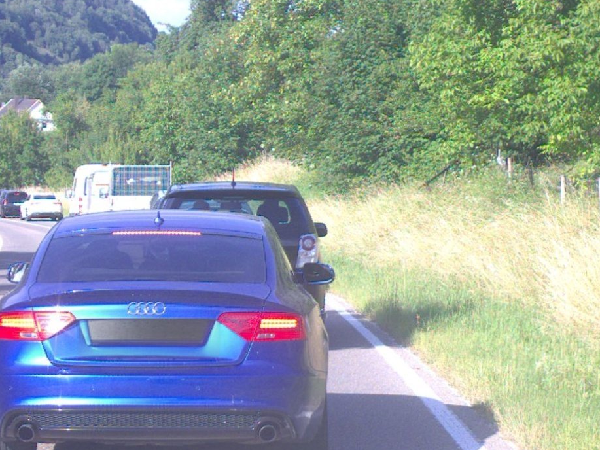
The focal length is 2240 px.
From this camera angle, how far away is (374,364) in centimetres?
1967

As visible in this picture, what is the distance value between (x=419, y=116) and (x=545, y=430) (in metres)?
41.3

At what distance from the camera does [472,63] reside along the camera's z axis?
41.4m

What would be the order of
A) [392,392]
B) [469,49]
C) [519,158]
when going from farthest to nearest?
[519,158], [469,49], [392,392]

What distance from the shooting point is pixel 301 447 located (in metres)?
11.4

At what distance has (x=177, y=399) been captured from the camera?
10765 mm

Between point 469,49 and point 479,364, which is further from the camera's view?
point 469,49

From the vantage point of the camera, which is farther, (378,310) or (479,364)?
(378,310)

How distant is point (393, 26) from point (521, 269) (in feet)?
125

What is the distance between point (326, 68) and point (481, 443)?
2269 inches

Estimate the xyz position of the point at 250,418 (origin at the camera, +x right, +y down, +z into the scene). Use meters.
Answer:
(-0.24, 0.93, 10.84)

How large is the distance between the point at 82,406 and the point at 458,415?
504 cm

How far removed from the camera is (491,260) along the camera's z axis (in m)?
31.1

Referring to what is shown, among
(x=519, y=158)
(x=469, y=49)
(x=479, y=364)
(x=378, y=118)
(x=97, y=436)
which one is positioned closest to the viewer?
(x=97, y=436)

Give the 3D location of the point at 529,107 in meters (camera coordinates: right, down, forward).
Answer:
(4.67, -2.38, 45.82)

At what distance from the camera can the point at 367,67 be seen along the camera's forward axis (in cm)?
6579

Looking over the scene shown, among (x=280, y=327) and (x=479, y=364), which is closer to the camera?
(x=280, y=327)

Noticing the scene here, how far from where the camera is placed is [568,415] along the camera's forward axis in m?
14.0

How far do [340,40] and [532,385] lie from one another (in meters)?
55.9

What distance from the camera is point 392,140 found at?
6599cm

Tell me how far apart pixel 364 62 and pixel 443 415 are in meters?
50.9

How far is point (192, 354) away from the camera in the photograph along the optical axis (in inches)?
432

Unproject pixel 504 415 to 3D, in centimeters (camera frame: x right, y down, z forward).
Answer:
(138, 128, 1520)
